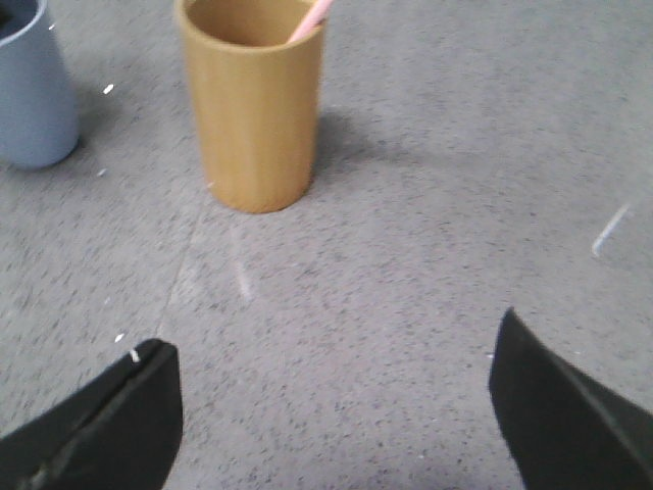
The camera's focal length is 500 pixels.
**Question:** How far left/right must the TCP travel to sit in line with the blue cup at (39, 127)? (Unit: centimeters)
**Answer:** left 19.3 cm

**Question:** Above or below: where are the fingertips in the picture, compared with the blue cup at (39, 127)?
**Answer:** below

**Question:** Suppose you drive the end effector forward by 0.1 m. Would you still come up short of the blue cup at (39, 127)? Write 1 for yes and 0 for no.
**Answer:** 1

